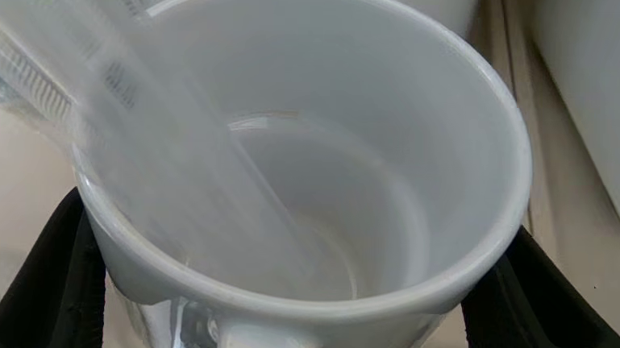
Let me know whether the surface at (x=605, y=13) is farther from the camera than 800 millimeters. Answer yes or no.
No

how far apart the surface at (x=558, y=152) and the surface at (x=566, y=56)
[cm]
11.1 centimeters

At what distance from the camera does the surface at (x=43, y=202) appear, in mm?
442 millimeters

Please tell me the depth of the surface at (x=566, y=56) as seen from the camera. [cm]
56.6 centimeters

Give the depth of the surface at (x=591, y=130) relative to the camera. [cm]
49.7 centimeters

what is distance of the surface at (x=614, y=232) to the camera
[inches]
17.6 inches

